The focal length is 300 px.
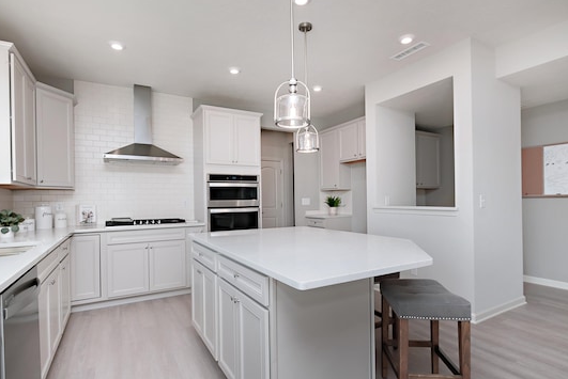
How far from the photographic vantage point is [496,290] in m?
3.09

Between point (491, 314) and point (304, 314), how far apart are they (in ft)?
8.52

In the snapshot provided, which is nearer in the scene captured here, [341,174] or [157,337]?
[157,337]

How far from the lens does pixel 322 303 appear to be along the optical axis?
1.49m

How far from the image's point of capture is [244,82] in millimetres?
3990

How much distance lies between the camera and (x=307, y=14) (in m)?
2.51

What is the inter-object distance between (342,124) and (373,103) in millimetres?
1064

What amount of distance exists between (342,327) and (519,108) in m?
3.43

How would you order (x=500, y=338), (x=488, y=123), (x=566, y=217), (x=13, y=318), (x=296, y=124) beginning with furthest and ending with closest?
1. (x=566, y=217)
2. (x=488, y=123)
3. (x=500, y=338)
4. (x=296, y=124)
5. (x=13, y=318)

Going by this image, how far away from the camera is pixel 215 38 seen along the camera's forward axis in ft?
9.51

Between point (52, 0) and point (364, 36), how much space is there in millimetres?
2552

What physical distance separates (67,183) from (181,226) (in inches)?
52.9

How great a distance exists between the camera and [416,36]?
9.55 feet

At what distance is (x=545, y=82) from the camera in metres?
3.27

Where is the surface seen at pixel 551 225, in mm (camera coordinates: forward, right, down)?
(3972, 3482, 481)

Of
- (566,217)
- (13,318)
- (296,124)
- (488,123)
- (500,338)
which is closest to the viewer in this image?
(13,318)

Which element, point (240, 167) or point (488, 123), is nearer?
point (488, 123)

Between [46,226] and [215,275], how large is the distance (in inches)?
99.4

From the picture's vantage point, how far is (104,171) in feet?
12.7

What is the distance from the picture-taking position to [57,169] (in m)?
3.29

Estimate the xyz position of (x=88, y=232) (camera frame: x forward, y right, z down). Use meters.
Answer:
(3.24, -2.13, 0.47)

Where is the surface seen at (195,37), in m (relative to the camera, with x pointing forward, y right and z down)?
(2.87, -0.84, -1.42)

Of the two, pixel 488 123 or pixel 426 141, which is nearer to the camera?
pixel 488 123
